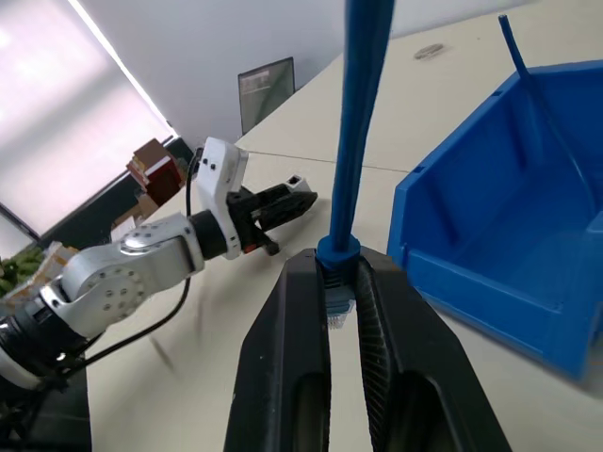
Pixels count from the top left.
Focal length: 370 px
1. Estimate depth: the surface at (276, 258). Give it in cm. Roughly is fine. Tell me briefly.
Depth: 40 cm.
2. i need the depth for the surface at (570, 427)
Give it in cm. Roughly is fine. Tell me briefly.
Close to 17 cm.
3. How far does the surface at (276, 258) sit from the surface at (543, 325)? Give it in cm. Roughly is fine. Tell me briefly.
Around 27 cm.
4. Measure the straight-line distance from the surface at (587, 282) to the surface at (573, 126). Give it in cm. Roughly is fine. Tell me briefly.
Somewhere around 16 cm.
